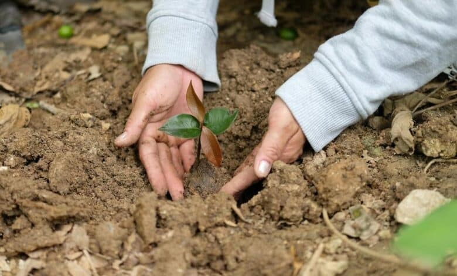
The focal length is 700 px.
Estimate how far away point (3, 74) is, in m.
1.178
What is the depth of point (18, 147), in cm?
95.5
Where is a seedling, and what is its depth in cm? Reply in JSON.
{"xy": [201, 126], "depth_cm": 91.2}
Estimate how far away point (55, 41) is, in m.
1.289
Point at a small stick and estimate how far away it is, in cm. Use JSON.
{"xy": [374, 252], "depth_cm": 75.8}
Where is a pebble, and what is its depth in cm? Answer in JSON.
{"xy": [418, 205], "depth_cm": 84.7}
